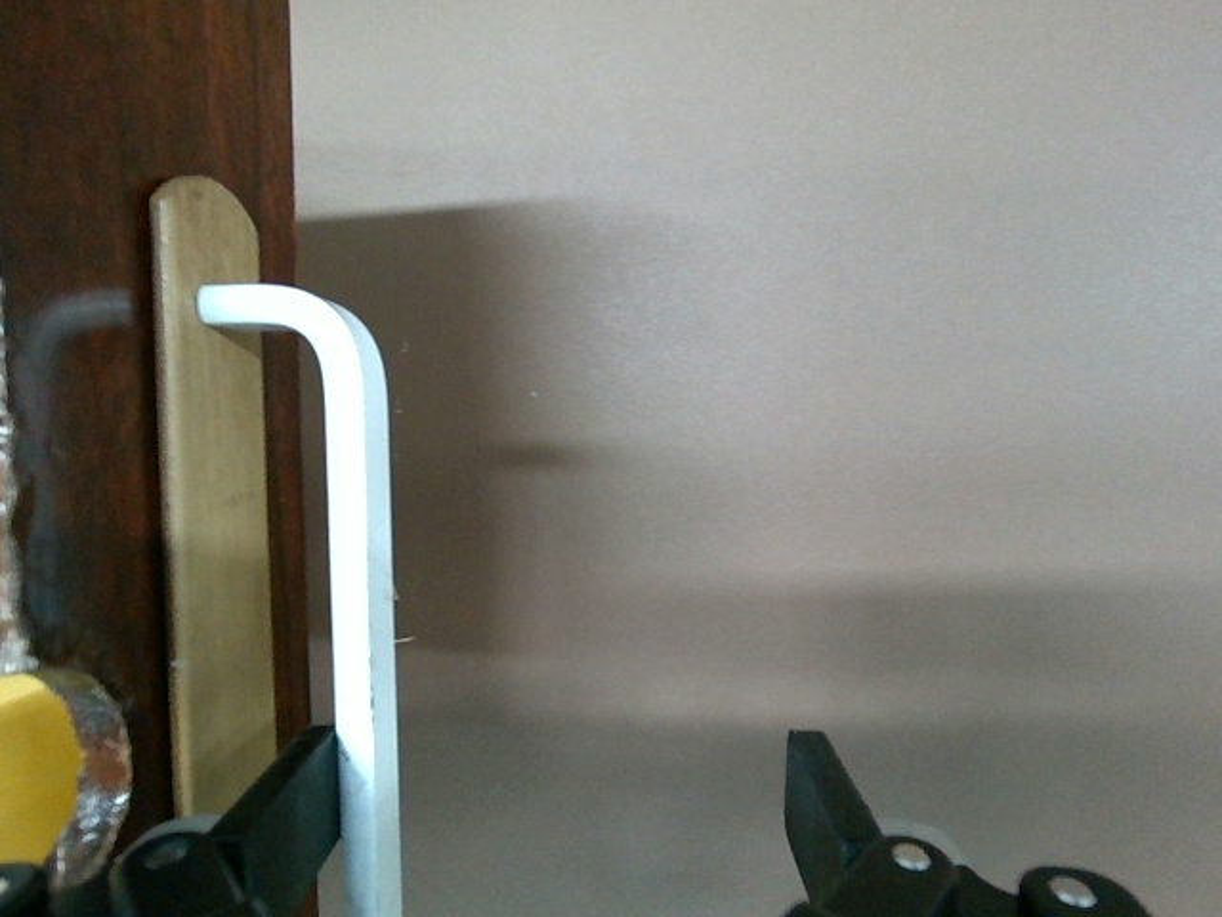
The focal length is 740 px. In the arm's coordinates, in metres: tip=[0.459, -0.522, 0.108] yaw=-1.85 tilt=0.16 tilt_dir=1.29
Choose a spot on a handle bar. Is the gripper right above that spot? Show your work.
Handle bar: at (365, 612)
Spot straight below the gripper: (638, 605)
Gap right in the image: about -0.030 m
Gap up in the image: about 0.039 m
Image right, in the arm's axes = (cos(yaw), sin(yaw)) = (cos(-1.85), sin(-1.85)) = (-0.276, -0.961)
Image up, in the arm's axes = (-sin(yaw), cos(yaw)) = (0.961, -0.276)
Move = gap right * image right + gap up * image up = -0.030 * (-0.276, -0.961) + 0.039 * (0.961, -0.276) = (0.046, 0.018) m
Target = tip + move = (0.459, -0.522) + (0.046, 0.018) = (0.505, -0.504) m
Length of the move = sqrt(0.046^2 + 0.018^2) = 0.049 m
Lined up (within 0.02 m)? 0.049 >= 0.02, so no
